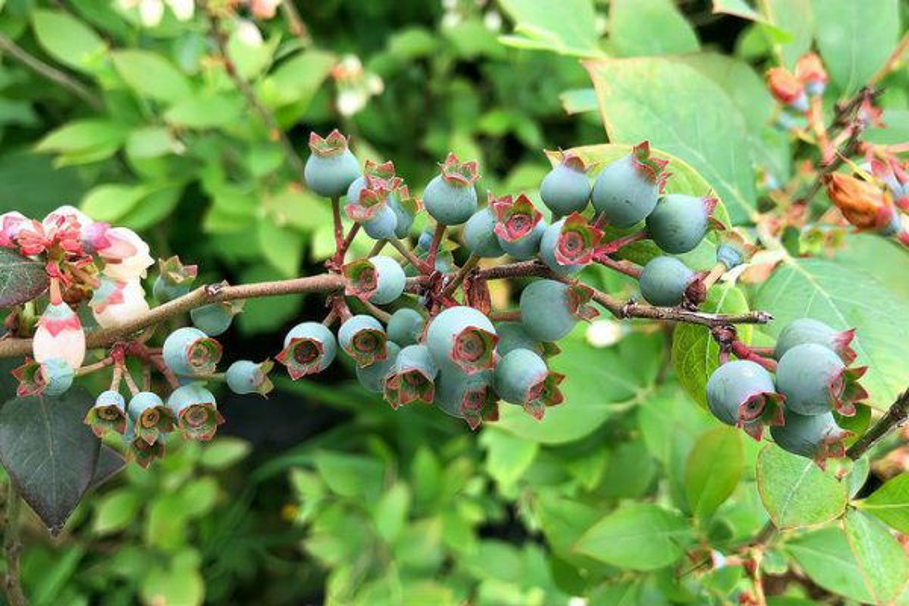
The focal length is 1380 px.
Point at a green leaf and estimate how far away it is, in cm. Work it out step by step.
Pixel: (679, 121)
Edge pixels: (588, 61), (753, 182)
Span in pixels = √((753 - 588)² + (182 - 61)²) = 205 px
Real span ≈ 3.7 cm
Distance = focal length · real span / span in pixels = 1380 · 3.7 / 205 = 24.9 cm
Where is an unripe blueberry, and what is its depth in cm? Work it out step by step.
Pixel: (818, 381)
Edge pixels: (777, 365), (864, 397)
Span in pixels = √((864 - 777)² + (397 - 365)²) = 93 px
Real span ≈ 1.2 cm
Distance = focal length · real span / span in pixels = 1380 · 1.2 / 93 = 17.8 cm
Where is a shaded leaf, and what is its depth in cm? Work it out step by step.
Pixel: (797, 490)
Edge pixels: (758, 462), (837, 517)
Span in pixels = √((837 - 758)² + (517 - 462)²) = 96 px
Real span ≈ 1.5 cm
Distance = focal length · real span / span in pixels = 1380 · 1.5 / 96 = 21.6 cm
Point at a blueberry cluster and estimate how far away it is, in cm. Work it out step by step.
Pixel: (503, 226)
Edge pixels: (290, 331), (712, 217)
Span in pixels = √((712 - 290)² + (331 - 217)²) = 437 px
Real span ≈ 6.1 cm
Distance = focal length · real span / span in pixels = 1380 · 6.1 / 437 = 19.3 cm
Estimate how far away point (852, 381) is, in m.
0.178
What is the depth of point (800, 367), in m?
0.177
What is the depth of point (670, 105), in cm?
24.8
